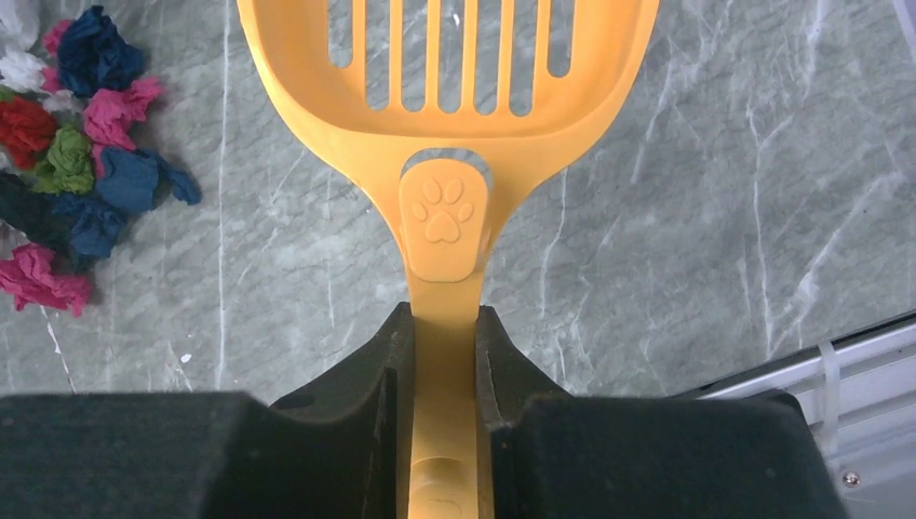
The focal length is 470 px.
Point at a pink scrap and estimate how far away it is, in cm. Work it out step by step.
Pixel: (45, 289)
Opposite edges: (43, 305), (48, 249)
Size in the image = sqrt((48 - 43)^2 + (305 - 249)^2) = 56 px
True size: about 3.7 cm
Distance = focal length * true size / size in the image = 470 * 3.7 / 56 = 31.1 cm
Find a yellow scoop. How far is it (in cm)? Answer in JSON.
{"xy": [446, 213], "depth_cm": 10.7}
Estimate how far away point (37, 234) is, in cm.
30.9
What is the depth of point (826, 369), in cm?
29.6
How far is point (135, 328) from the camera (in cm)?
32.0
